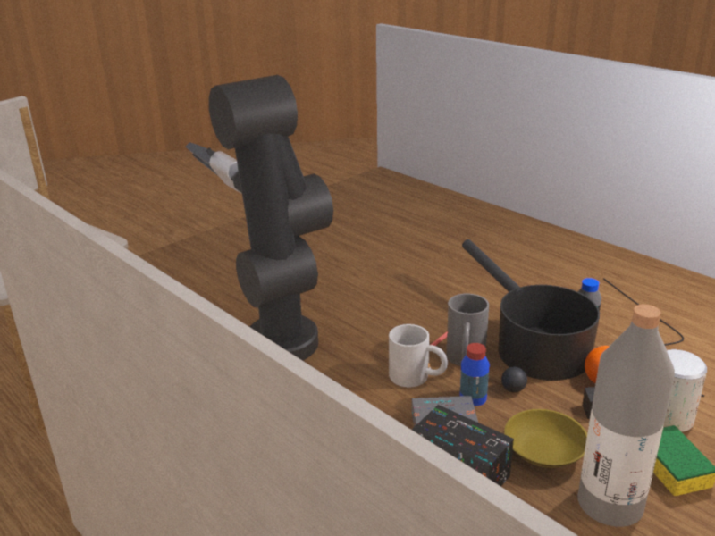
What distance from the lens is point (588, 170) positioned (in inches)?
66.63

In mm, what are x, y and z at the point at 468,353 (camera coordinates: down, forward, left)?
(137, 1176, -178)

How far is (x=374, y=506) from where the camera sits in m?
0.747

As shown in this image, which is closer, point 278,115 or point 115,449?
point 278,115

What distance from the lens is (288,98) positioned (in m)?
1.171

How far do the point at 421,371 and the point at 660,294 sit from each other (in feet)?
1.931

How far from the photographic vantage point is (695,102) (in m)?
1.463

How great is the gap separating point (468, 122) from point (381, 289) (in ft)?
1.954

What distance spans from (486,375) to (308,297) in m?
0.474

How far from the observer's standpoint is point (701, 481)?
1024 millimetres

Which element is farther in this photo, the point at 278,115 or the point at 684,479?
the point at 278,115

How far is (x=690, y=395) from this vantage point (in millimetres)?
1102

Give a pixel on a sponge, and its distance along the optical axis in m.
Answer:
(682, 464), 1.033 m

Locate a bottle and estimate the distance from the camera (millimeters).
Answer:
[475,374], 1179 millimeters

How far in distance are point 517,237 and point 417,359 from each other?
637mm

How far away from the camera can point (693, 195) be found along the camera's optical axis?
153.2 cm

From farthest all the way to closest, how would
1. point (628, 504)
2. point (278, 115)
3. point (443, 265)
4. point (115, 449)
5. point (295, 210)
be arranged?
1. point (443, 265)
2. point (115, 449)
3. point (295, 210)
4. point (278, 115)
5. point (628, 504)

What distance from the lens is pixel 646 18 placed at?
4421 mm

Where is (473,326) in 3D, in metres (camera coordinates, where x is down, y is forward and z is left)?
(0.101, 1.264, -0.199)
